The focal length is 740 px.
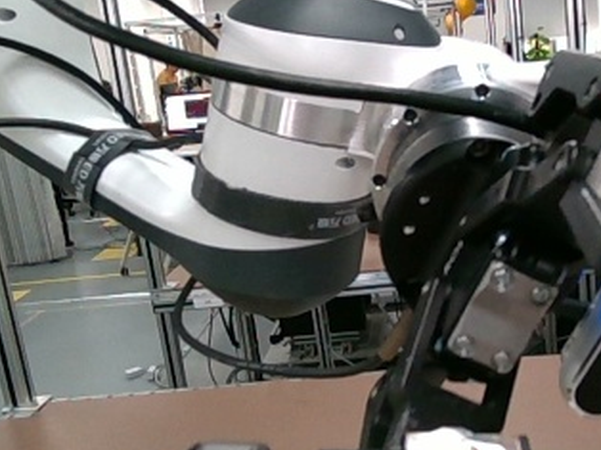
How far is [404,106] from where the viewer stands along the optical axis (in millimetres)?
291

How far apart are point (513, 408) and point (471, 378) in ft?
2.956

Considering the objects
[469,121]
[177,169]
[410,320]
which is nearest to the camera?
[469,121]

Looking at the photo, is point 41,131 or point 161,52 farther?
point 41,131

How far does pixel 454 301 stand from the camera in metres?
0.298

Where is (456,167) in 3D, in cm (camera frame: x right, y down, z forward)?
(6.5, -2.4, 30.1)

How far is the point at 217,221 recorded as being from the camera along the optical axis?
354 mm

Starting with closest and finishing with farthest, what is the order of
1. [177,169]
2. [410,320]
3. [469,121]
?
[469,121], [410,320], [177,169]

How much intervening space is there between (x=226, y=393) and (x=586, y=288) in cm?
113.8

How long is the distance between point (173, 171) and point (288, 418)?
3.044 feet

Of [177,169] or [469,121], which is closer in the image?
[469,121]

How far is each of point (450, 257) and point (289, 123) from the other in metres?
0.089

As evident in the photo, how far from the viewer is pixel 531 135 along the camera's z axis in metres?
0.282

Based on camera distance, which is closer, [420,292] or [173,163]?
[420,292]

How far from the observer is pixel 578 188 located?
0.228m

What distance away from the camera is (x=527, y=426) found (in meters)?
1.078

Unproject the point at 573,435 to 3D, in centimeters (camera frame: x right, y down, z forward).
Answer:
(39.7, 30.9, 103.4)

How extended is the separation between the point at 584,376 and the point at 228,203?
0.178 metres

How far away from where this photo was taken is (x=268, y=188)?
336mm

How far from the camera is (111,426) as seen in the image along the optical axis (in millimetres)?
1307

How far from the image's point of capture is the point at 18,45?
0.390 m

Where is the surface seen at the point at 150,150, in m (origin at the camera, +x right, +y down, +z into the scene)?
(-0.073, -0.037, 0.384)

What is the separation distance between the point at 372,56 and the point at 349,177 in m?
0.057
